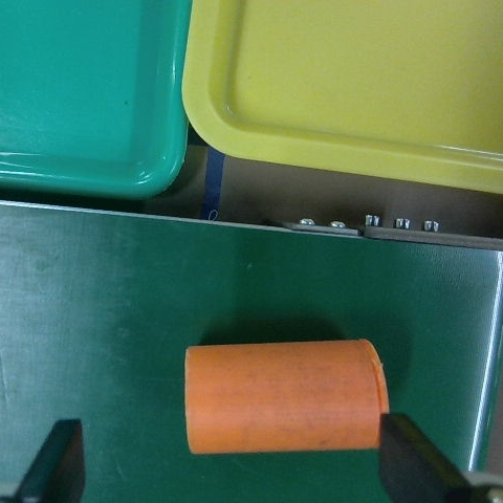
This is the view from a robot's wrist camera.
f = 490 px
The orange cylinder near (x=286, y=395) has a width of 1.7 inches.
In the real world, the longest dimension of the orange cylinder near (x=286, y=395) is about 3.2 inches.
